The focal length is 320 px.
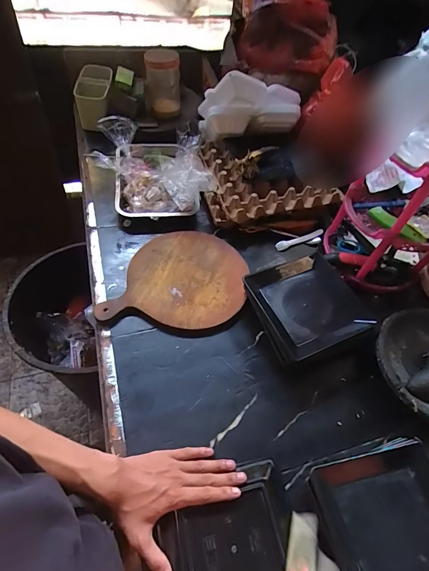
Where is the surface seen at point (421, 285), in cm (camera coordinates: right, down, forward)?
(48.6, -0.1, 76.0)

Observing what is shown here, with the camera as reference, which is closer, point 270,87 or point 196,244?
point 196,244

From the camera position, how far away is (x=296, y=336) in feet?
1.983

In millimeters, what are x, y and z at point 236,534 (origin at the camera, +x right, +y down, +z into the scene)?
(30, 342, 444)

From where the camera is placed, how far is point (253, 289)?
25.42 inches

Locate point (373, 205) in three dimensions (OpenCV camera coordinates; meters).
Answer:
(0.336, -0.169, 0.686)

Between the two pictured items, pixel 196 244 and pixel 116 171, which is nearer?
pixel 196 244

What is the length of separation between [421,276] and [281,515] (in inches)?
23.70

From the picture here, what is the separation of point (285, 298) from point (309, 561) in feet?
1.335

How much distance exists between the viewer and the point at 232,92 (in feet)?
2.672

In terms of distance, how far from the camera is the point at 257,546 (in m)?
0.439

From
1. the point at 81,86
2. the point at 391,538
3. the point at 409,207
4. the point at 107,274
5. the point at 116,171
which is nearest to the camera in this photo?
the point at 391,538

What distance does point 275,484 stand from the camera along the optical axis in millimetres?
497

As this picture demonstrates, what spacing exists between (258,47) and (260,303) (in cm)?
77.5

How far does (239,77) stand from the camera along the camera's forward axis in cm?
80.3

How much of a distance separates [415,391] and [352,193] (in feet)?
1.329

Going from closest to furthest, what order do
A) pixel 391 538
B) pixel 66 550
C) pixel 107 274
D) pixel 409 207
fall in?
pixel 66 550 < pixel 391 538 < pixel 409 207 < pixel 107 274

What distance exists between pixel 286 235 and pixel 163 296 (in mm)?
351

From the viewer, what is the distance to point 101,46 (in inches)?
71.04

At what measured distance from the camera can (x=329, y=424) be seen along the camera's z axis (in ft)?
1.850

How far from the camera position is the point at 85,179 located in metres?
0.876

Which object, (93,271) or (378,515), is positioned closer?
(378,515)

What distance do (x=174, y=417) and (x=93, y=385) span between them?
2.976 ft
